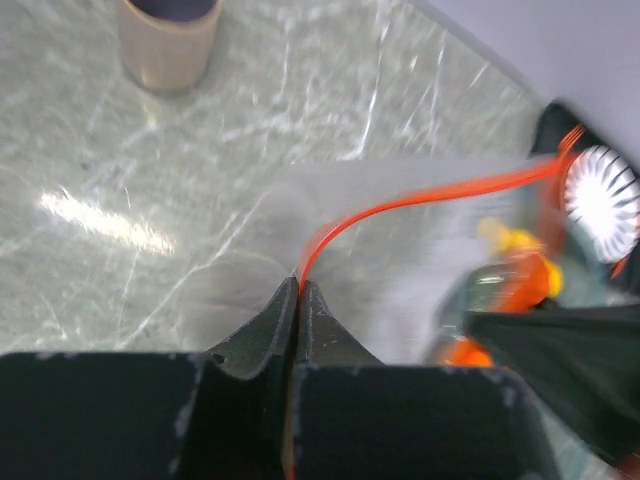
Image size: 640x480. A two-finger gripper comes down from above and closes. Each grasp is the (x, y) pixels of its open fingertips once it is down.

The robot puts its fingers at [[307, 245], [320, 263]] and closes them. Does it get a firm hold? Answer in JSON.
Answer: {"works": true}

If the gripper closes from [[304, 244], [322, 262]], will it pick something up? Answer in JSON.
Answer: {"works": true}

